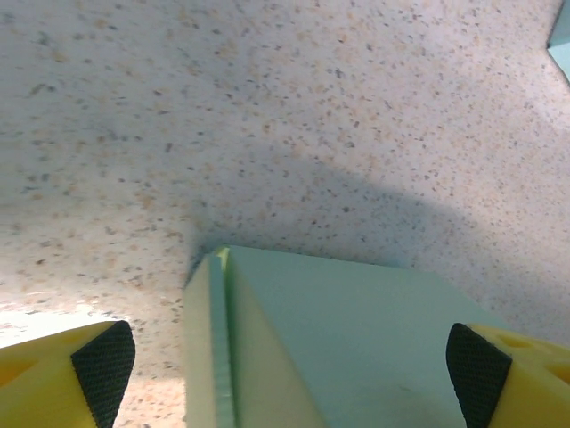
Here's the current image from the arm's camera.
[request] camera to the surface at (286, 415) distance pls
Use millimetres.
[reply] 90 mm
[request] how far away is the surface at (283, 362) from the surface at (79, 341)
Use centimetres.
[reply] 5.0 cm
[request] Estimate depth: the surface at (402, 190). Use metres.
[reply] 0.222 m
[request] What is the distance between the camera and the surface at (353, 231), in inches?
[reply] 8.1 in
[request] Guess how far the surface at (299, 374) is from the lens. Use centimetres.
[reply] 8.9 cm
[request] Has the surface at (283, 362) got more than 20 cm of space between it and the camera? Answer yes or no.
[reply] no
